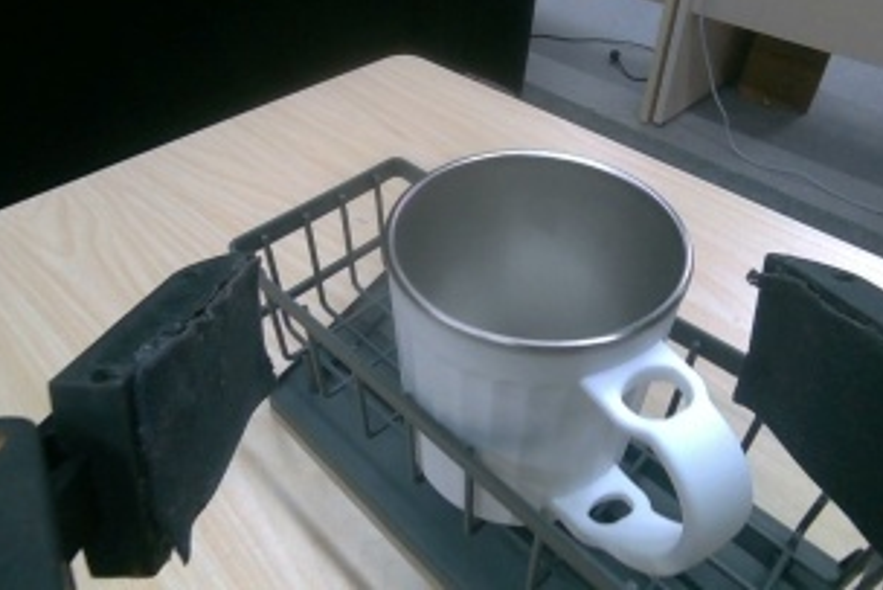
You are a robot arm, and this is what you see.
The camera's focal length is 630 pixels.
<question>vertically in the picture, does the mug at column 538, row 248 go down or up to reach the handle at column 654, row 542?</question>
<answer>down</answer>
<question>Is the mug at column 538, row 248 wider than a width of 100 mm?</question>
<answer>no</answer>
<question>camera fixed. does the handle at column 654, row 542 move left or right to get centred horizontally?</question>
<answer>left</answer>
